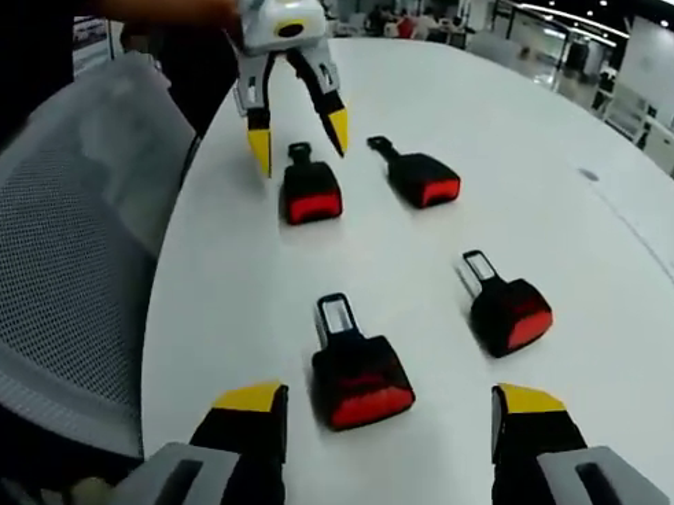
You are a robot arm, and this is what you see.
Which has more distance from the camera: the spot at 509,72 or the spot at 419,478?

spot at 509,72

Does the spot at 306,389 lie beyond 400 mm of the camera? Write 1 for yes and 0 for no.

0

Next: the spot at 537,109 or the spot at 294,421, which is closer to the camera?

spot at 294,421

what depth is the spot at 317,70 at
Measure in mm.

254

